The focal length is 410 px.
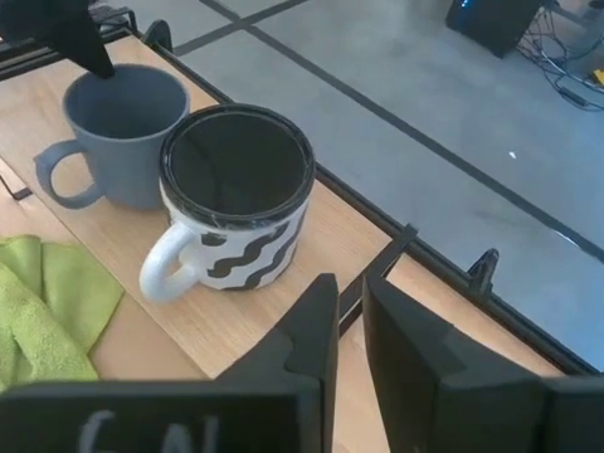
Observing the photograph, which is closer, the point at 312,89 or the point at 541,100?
the point at 312,89

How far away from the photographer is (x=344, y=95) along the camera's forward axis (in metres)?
2.043

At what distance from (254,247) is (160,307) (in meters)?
0.098

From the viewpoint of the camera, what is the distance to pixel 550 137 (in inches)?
81.28

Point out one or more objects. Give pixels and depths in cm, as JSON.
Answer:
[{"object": "shelf board", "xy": [116, 235], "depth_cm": 34.1}]

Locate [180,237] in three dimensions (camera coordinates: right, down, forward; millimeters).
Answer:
(-75, 7, 258)

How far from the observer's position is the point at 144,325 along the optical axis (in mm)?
449

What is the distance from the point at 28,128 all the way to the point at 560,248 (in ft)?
6.010

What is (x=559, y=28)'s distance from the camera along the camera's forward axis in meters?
2.526

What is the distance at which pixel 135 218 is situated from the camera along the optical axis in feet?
1.157

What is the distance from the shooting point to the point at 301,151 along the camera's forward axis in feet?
0.925

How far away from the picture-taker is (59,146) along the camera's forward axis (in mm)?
297

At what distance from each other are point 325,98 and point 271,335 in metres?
2.042

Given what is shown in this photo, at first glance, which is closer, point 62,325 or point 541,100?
point 62,325

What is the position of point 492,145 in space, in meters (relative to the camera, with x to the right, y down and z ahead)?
(0.938, -0.399, 1.963)

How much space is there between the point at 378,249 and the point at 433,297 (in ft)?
0.593

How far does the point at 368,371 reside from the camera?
45.1 centimetres
